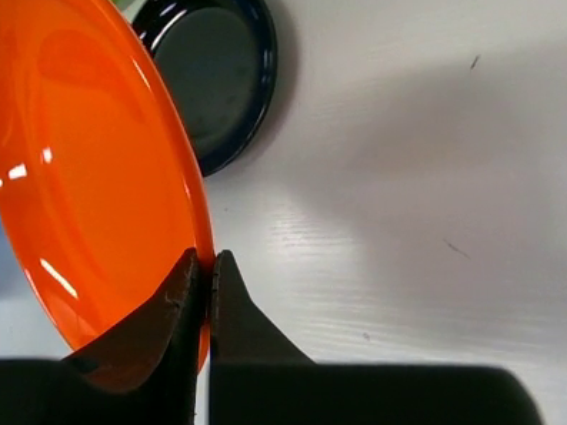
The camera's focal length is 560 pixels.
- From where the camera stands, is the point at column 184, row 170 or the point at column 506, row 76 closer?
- the point at column 184, row 170
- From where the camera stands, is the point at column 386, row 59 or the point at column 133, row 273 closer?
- the point at column 133, row 273
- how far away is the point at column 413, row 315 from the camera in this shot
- 12.3 inches
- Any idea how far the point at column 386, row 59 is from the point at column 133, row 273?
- 7.9 inches
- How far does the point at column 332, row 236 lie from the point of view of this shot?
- 13.4 inches
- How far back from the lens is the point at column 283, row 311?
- 14.1 inches
